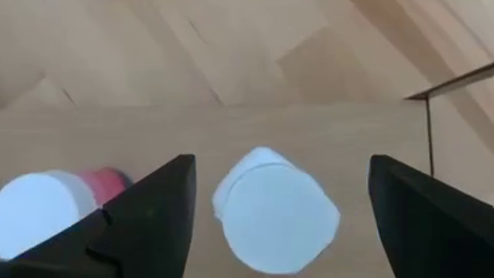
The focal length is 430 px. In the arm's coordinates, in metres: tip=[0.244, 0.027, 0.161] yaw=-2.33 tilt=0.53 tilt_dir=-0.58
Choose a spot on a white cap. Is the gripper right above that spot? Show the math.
White cap: pixel (44, 200)
Going straight down, the gripper lands at: (288, 171)
Offset right in the image ~ -0.094 m
Offset up in the image ~ -0.012 m
Image right, in the arm's axes = (cos(yaw), sin(yaw)) = (cos(-2.33), sin(-2.33)) = (-0.688, -0.725)
Image up, in the arm's axes = (-sin(yaw), cos(yaw)) = (0.725, -0.688)
Move = offset right * image right + offset up * image up = -0.094 * (-0.688, -0.725) + (-0.012) * (0.725, -0.688) = (0.056, 0.076) m
New position = tip + move = (0.244, 0.027) + (0.056, 0.076) = (0.300, 0.103) m
Distance to move = sqrt(0.056**2 + 0.076**2) = 0.094 m
Lined up (within 0.02 m)? 0.094 >= 0.02, so no
